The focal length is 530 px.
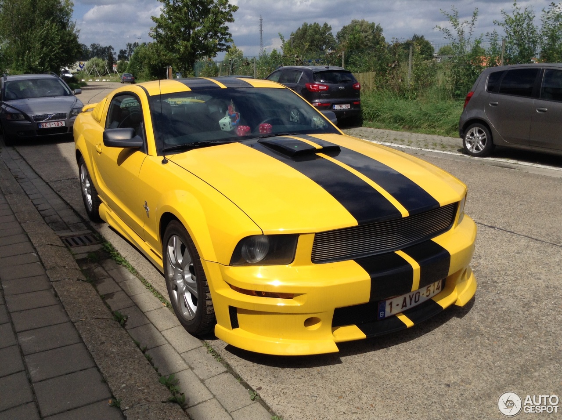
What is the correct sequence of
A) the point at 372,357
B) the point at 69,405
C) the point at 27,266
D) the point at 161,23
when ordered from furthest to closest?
the point at 161,23
the point at 27,266
the point at 372,357
the point at 69,405

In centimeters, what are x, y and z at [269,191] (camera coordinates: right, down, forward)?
(-7, -11, 312)

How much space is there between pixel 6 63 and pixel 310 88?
3395 cm

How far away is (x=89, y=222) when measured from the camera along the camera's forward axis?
612cm

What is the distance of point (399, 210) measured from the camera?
307 cm

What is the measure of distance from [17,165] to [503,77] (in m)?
9.00

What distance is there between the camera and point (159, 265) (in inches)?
153

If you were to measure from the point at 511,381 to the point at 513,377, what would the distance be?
5cm

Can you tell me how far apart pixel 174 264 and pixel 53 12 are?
51.1m

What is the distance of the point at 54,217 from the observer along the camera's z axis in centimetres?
636

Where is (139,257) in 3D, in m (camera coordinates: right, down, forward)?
(-1.32, 0.45, 4.96)

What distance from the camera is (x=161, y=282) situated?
14.3 ft

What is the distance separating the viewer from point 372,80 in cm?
1792

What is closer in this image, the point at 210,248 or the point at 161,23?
the point at 210,248

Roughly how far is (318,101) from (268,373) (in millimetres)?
11938

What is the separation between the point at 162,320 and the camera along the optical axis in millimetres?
3689

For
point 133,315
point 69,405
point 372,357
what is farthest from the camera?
point 133,315

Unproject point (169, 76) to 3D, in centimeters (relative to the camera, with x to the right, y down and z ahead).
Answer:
(-409, -491, 1944)

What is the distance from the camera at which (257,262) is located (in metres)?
2.87

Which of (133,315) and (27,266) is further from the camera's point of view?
(27,266)

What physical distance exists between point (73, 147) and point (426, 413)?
419 inches

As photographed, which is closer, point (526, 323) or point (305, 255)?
point (305, 255)

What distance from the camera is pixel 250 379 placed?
297 cm
